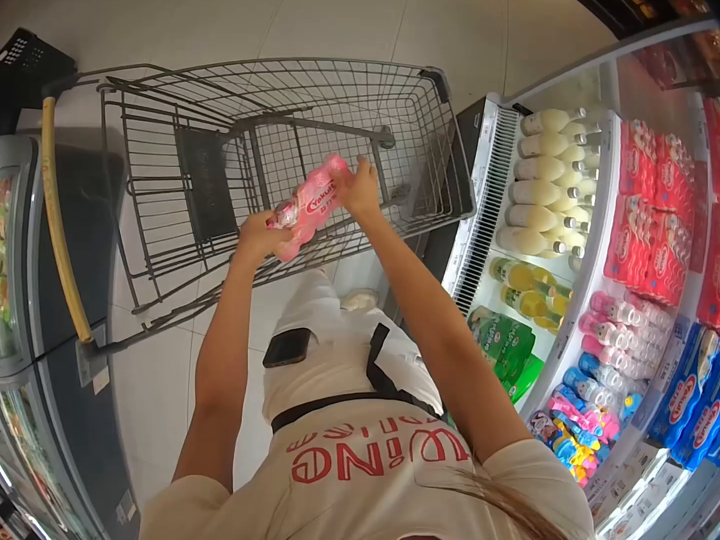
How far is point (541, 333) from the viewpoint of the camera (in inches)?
36.49

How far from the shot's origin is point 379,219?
46.9 cm

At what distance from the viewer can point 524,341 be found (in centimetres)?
80.9

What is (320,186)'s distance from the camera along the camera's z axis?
21.18 inches

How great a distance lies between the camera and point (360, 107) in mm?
799

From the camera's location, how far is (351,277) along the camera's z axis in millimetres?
1307

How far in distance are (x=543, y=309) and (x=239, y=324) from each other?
2.608ft

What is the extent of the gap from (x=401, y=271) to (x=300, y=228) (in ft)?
0.703

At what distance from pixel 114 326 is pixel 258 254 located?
4.565 ft

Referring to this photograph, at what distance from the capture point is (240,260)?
40.9 centimetres

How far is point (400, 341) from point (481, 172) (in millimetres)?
628

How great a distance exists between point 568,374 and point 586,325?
5.57 inches

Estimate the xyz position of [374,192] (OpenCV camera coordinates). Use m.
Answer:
(0.026, -0.129, 0.503)

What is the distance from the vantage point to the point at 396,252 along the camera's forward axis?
0.432m

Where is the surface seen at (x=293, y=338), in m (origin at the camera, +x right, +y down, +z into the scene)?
(-0.119, 0.124, 0.536)

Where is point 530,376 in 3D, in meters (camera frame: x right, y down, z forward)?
(0.553, 0.329, 0.829)

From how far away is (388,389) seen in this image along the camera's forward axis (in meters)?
0.384
